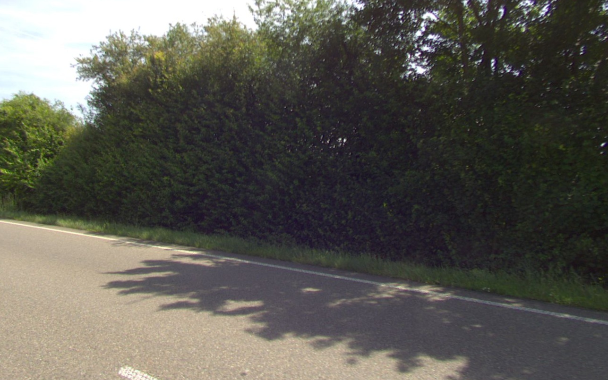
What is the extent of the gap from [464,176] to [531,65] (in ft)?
6.47

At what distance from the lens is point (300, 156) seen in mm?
9987

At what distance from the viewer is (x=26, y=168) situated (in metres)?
16.4

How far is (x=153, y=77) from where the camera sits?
1374 cm

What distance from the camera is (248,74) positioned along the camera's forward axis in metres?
11.1

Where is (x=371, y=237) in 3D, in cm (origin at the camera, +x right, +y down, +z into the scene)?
(127, 89, 941)

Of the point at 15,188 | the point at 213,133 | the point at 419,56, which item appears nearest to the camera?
the point at 419,56

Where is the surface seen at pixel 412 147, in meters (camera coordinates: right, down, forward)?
(2.07, -0.82, 9.42)

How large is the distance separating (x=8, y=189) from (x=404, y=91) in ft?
50.2

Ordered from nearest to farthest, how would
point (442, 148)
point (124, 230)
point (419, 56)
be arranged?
point (442, 148) < point (419, 56) < point (124, 230)

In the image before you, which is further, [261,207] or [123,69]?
[123,69]

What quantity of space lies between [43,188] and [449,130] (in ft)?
45.4

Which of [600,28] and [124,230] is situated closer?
[600,28]

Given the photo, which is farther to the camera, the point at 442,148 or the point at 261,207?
the point at 261,207

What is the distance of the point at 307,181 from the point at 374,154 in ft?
4.89

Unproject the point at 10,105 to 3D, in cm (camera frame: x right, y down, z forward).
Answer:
(-1291, -356, 1919)

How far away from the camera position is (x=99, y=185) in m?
13.7

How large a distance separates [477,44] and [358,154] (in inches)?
121

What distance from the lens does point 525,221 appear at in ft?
25.9

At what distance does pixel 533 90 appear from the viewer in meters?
7.74

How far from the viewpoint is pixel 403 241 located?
911cm

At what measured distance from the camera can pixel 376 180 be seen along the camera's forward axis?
9532 mm

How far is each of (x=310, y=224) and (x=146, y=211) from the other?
197 inches
